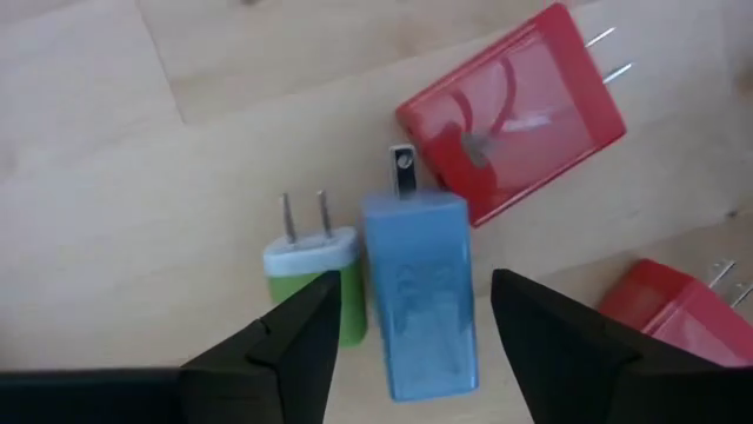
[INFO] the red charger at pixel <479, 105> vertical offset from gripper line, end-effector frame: up 0.05 meters
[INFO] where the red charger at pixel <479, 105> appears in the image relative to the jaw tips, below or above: above
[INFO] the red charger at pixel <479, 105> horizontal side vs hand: right
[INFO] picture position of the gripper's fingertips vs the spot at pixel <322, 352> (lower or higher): higher
